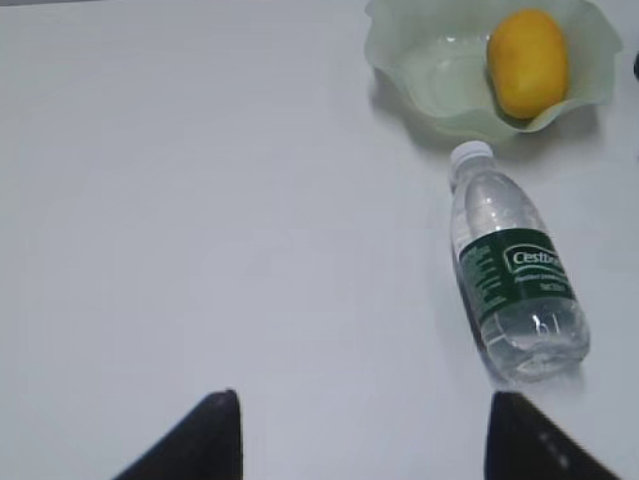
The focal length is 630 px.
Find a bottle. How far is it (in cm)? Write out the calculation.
Position in the image: (526, 310)
Edges: (461, 279), (550, 240)
Apparent size = √((550 - 461)² + (279 - 240)²) = 97 px
Actual size ≈ 5.8 cm
Depth = focal length · actual size / apparent size = 630 · 5.8 / 97 = 37.7 cm
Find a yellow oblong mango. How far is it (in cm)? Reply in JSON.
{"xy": [526, 58], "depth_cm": 50.5}
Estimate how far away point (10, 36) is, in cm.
58.8
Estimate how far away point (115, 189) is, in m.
0.477
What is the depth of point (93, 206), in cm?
46.6
